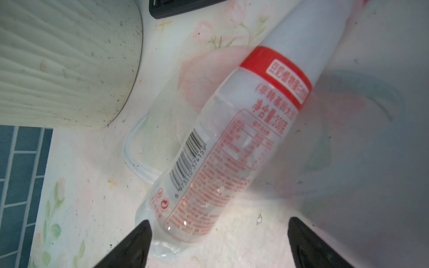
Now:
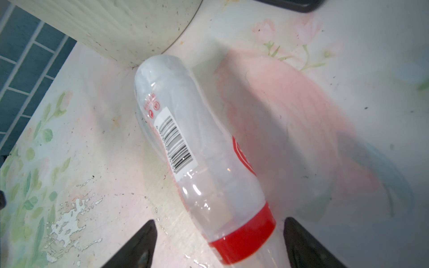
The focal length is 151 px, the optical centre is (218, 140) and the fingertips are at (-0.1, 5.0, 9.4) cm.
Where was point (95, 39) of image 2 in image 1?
[62, 116]
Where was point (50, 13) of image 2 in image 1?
[12, 115]
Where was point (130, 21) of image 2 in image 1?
[85, 85]
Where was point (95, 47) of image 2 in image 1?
[65, 124]
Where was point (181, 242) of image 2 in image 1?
[217, 261]
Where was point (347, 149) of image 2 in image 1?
[320, 84]
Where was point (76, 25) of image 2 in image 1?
[39, 112]
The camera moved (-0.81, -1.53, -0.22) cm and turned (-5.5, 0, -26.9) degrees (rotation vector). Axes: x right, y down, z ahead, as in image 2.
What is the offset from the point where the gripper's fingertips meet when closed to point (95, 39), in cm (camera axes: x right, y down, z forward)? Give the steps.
Same point in image 1: (62, 116)
Lens distortion: small
Without the rotation = (62, 116) rotated by (5.5, 0, 26.9) degrees = (88, 30)
Parallax in y = 30 - 39 = -9 px, too small to triangulate
Estimated depth ~ 18.1 cm
Right of the camera ~ -14.7 cm
Down from the camera ~ -11.3 cm
From the fingertips = (right, down, depth) - fingertips = (-14.7, -11.3, 18.1) - (-0.1, 5.0, 9.4) = (-14.6, -16.3, 8.7) cm
Between the fingers? no
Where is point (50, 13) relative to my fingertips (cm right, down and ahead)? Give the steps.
Same point in image 1: (12, 115)
Lens distortion: small
Without the rotation = (12, 115) rotated by (5.5, 0, 26.9) degrees = (40, 4)
Parallax in x = 40 - 50 = -10 px
Pixels from centre = 40 - 218 = -178 px
Depth = (focal length * move right - pixels from centre * move ahead) / parallax = (151 * (-0.81) - (-178) * (-0.22)) / (-10) = (-122.31 - 39.16) / (-10) = -161.47 / (-10) = 16.1 cm
Right of the camera ~ -17.8 cm
Down from the camera ~ -12.6 cm
From the fingertips = (right, down, depth) - fingertips = (-17.8, -12.6, 16.1) - (-0.1, 5.0, 9.4) = (-17.7, -17.6, 6.7) cm
Between the fingers? no
